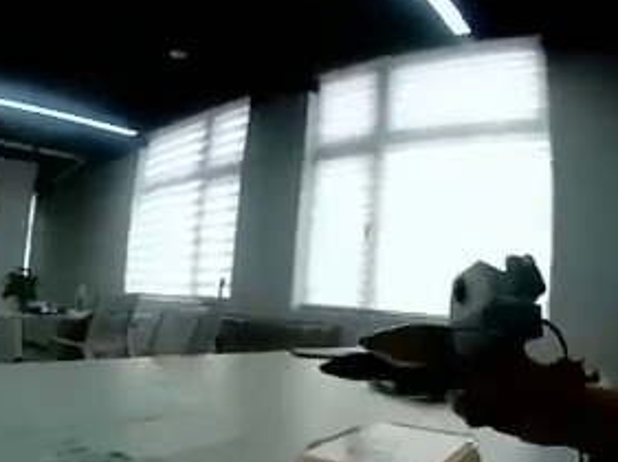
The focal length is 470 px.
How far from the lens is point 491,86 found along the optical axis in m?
2.749

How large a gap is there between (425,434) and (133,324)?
2865 millimetres

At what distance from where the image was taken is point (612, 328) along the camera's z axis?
201.0 centimetres

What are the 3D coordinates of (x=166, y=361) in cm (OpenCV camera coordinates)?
(-42.4, 36.6, 127.7)

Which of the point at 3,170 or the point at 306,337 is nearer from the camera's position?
the point at 306,337

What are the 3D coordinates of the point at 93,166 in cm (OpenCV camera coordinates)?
(-302.5, -103.0, 606.5)

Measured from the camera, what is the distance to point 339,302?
3.196 meters

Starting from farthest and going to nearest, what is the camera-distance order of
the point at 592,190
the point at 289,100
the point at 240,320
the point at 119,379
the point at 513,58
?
the point at 289,100 → the point at 240,320 → the point at 513,58 → the point at 592,190 → the point at 119,379

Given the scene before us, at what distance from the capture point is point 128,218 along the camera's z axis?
521.6 centimetres

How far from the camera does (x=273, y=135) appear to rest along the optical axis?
387.3 cm

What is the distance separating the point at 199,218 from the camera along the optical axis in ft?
14.379

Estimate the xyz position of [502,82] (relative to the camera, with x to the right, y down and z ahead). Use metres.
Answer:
(1.191, -1.002, 2.699)

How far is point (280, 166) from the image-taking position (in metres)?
3.749

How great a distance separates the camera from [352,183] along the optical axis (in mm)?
3304

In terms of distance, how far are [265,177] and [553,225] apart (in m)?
2.304

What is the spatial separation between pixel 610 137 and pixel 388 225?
153.4 centimetres

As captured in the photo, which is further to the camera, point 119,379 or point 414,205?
point 414,205

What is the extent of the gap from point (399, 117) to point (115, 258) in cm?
376.5

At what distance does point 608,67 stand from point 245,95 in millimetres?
3078

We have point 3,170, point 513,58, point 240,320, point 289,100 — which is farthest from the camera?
point 3,170

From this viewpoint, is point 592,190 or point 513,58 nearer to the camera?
point 592,190

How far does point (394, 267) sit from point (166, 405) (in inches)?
93.24

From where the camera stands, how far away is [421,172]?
2.967m
